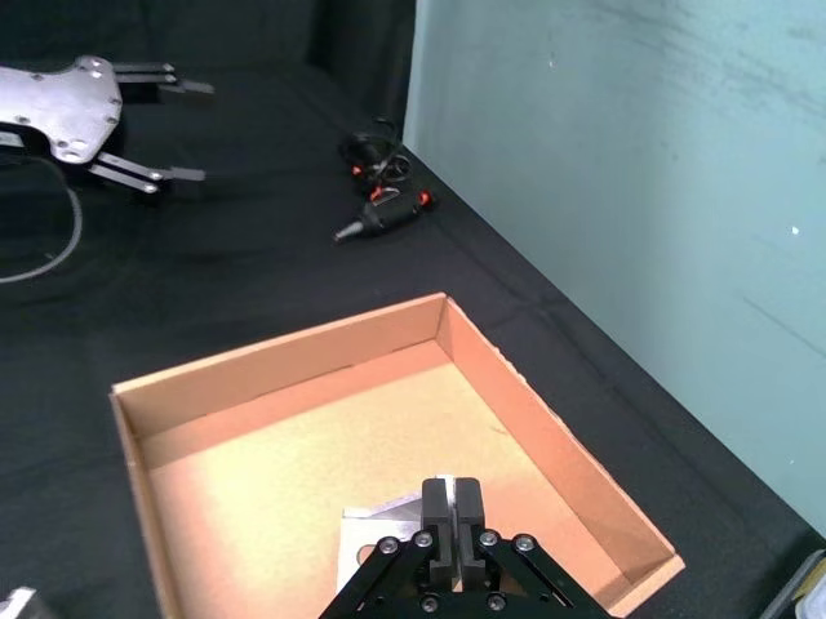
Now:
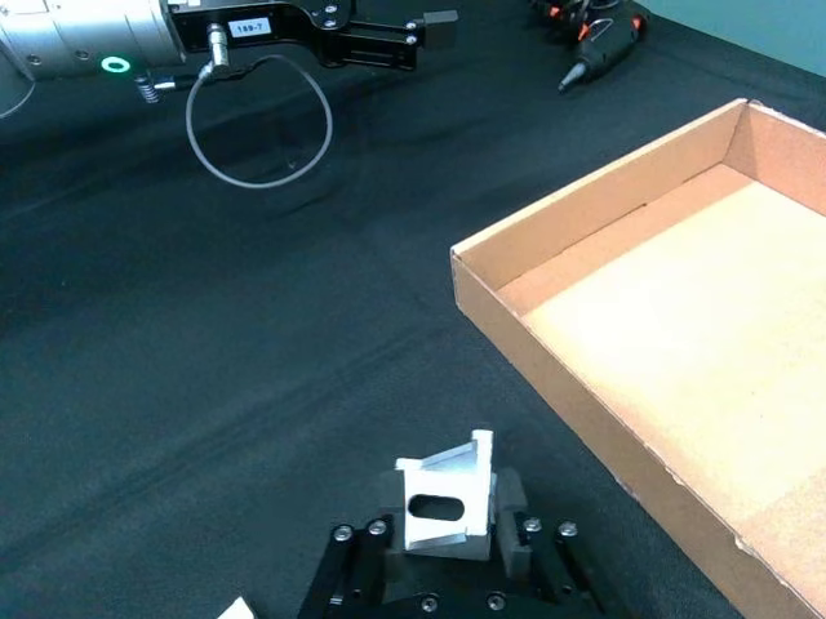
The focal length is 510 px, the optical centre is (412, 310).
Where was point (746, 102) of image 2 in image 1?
[445, 297]
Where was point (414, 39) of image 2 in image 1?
[155, 189]
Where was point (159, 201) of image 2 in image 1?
out of view
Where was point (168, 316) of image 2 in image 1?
out of view
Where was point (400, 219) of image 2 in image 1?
[126, 335]
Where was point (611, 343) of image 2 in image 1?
[250, 499]
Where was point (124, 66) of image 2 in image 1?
out of view
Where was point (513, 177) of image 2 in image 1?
[253, 314]
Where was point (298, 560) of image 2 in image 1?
out of view
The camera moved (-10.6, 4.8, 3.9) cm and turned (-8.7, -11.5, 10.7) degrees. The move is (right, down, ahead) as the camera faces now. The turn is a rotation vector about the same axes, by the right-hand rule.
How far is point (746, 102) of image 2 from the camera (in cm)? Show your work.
Match in image 1: (445, 297)
Lens distortion: small
Corrected for the turn = (445, 297) rotated by (8.7, 11.5, -10.7) degrees = (541, 201)
Parallax in x = 541 - 746 = -205 px
Pixels from centre = 541 - 412 = 129 px
Depth = (focal length · move right - pixels from centre · move ahead) / parallax = (510 · (-10.6) - 129 · 3.9) / (-205) = (-5406 - 503.1) / (-205) = -5909.1 / (-205) = 28.8 cm
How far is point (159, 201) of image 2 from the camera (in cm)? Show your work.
Match in image 1: out of view, so can't triangulate
Depth ≈ 35.1 cm
